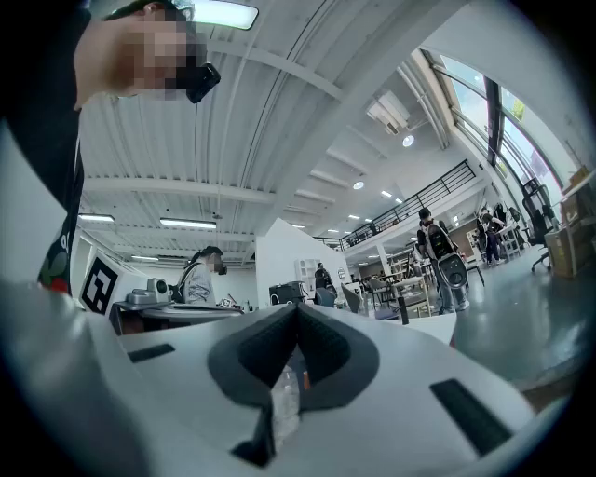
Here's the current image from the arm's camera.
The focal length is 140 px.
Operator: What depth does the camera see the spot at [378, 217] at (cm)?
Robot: 661.0 centimetres.
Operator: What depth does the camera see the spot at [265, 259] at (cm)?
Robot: 377.4 centimetres.
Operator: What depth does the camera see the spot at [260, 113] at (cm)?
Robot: 123.1 centimetres.
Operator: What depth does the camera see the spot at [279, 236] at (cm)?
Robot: 466.1 centimetres.
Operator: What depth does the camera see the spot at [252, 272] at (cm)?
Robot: 503.1 centimetres.
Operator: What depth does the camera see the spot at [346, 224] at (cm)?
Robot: 839.8 centimetres.
